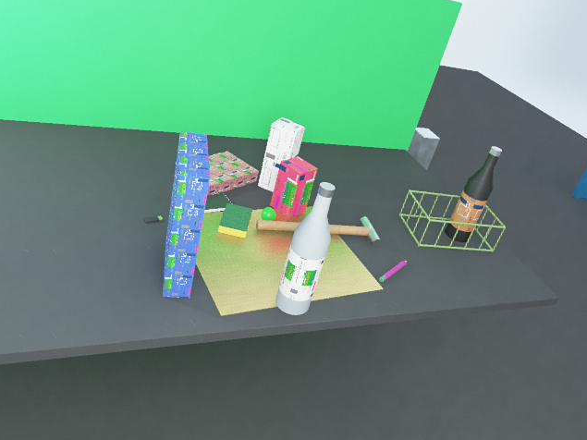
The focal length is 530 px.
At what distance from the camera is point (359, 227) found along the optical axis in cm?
145.8

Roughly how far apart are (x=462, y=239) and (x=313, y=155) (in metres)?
0.597

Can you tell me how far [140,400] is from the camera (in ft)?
5.297

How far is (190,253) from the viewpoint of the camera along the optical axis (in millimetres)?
1049

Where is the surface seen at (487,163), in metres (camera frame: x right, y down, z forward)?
(0.552, -0.162, 1.469)

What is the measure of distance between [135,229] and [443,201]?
103.1 centimetres

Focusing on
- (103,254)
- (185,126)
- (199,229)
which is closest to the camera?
(199,229)

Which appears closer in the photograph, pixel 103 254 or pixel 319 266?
pixel 319 266

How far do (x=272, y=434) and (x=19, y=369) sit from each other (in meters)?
0.771

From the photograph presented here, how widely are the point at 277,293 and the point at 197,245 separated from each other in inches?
8.53

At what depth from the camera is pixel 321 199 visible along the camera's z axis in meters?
1.015

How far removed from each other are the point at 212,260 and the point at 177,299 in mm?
155

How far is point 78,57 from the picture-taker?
1.531m

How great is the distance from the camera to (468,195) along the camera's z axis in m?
1.511

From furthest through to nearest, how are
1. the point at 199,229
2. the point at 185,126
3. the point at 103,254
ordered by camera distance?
1. the point at 185,126
2. the point at 103,254
3. the point at 199,229

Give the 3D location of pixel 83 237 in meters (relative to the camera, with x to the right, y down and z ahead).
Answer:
(-0.463, 0.038, 1.205)

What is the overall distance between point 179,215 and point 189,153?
122 millimetres

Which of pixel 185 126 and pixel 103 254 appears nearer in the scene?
pixel 103 254

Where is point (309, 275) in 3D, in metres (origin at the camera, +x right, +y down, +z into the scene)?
(0.033, 0.113, 1.082)

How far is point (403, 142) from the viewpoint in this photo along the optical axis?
6.875 feet

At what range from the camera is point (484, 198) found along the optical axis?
1.500m

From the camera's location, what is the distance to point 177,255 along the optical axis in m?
1.046
